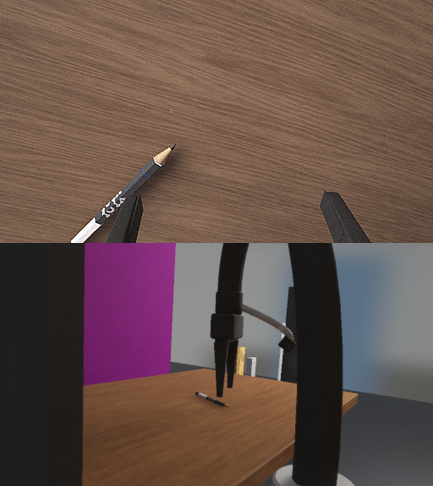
(1) How far do you reckon the spot at pixel (376, 145) is from the pencil seen at (122, 194)?
Solution: 163 mm
(2) Find the distance between the pencil seen at (122, 194) and the camera.
Solution: 186 mm
(3) Can you tell how far the spot at pixel (376, 145) is from the camera?
Solution: 176 mm
(4) Estimate how far the spot at pixel (324, 52) lies from the spot at pixel (157, 237) in the physical scene.
Solution: 179 mm
(5) Let me check the distance from the spot at pixel (245, 136) to the spot at pixel (205, 215).
Solution: 76 mm
